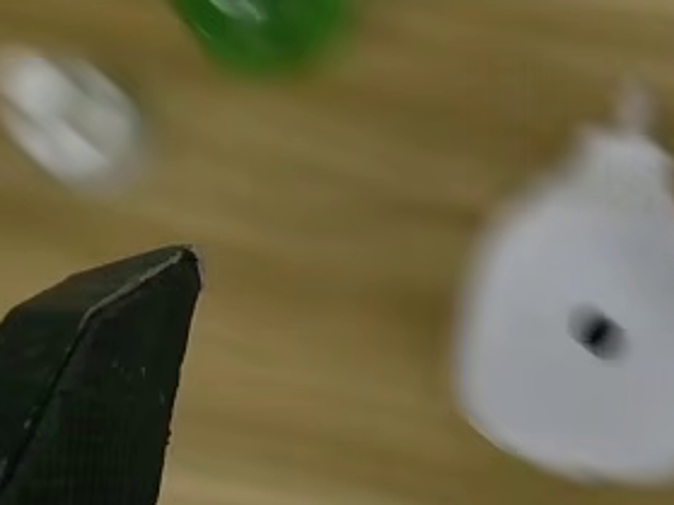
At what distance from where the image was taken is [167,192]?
0.243 meters

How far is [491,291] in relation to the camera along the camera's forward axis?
0.205 meters

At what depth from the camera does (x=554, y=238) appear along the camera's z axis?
205mm

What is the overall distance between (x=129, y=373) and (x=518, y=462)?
0.162m

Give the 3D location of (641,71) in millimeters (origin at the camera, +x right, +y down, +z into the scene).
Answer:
(82, -49, 246)

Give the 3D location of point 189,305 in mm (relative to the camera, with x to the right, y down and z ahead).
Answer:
(-16, 6, 105)

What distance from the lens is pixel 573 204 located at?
207 millimetres

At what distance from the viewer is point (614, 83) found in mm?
245

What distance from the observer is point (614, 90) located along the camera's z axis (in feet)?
0.802

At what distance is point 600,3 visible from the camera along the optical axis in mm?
250

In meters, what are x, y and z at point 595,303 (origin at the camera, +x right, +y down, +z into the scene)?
(0.056, 0.011, 0.202)

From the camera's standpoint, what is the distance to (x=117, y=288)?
8.5 cm

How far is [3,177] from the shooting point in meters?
0.246
